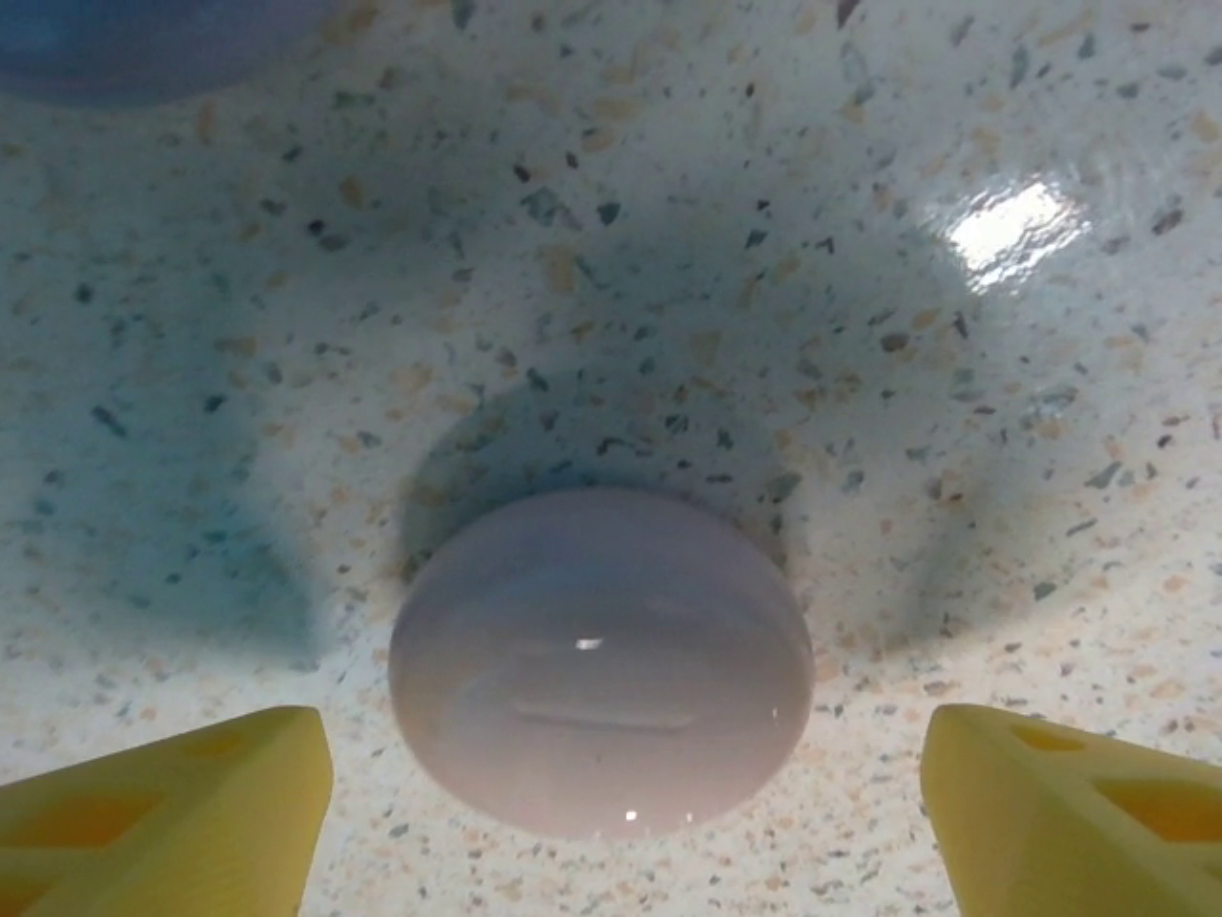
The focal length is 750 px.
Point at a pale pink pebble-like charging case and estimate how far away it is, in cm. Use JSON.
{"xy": [602, 688], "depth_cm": 8.1}
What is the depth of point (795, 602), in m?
0.091
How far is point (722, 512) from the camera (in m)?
0.090
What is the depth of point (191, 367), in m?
0.080
